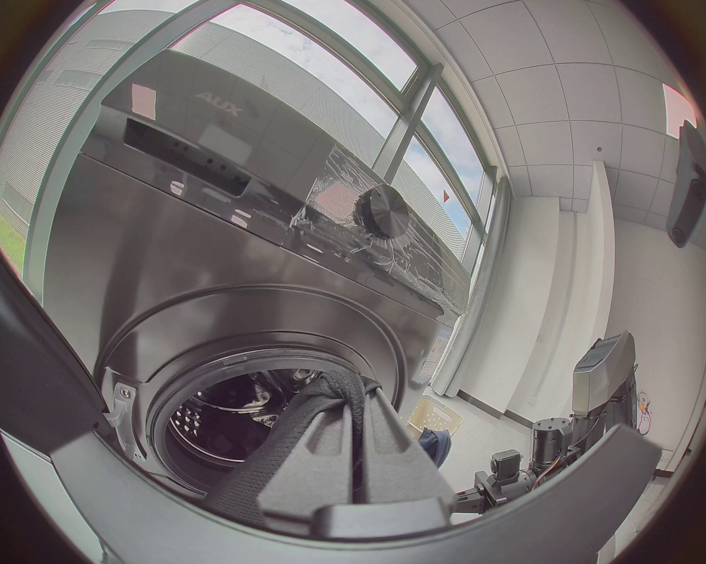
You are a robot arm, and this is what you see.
The distance between the lens and the point at (195,368) is 13.5 centimetres.
The picture puts the point at (327,399) at a depth of 7.5 centimetres.
As the crow flies, the point at (195,368) to the point at (294,355) is 9.9 centimetres.
The depth of the point at (294,355) is 18.6 centimetres.
